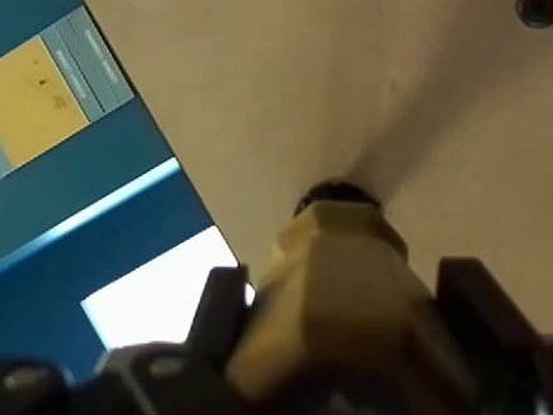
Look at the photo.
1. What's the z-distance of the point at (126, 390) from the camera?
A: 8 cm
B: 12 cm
B
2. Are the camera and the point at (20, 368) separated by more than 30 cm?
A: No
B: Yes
A
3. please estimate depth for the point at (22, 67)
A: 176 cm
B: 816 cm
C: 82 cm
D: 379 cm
A
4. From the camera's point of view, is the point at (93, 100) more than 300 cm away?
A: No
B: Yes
A
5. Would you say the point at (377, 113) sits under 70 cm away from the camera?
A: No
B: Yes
B
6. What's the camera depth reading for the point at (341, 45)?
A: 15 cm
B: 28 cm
B
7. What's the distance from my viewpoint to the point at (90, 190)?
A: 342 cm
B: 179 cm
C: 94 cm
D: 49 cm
B
